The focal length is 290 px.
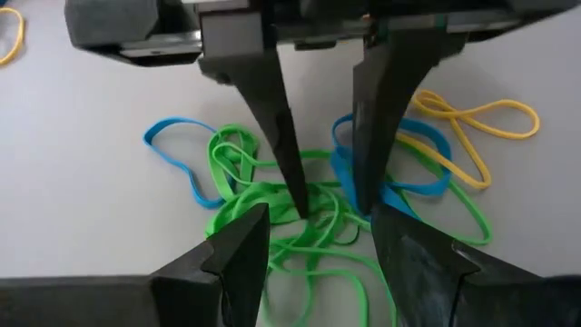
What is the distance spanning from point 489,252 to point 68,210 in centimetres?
22.0

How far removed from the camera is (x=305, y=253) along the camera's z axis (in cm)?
14.0

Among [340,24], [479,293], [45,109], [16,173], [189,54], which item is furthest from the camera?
[45,109]

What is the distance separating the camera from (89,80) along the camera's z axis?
216mm

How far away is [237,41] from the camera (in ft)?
0.331

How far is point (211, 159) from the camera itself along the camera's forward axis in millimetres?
162

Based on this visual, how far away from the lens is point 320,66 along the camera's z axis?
0.201m

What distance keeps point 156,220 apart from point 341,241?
0.320 ft

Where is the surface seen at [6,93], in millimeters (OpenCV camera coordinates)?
(-213, -55, 217)

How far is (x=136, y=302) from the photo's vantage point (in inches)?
1.41

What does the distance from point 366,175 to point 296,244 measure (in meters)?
0.047

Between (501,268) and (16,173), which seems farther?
(16,173)

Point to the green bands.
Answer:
(272,195)

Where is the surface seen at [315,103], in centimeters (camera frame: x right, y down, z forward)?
(1.4, -4.0, 18.6)

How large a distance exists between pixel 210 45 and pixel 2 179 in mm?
175

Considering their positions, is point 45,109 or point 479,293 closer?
point 479,293

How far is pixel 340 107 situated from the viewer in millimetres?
182

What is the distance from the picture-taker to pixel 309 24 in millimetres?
118
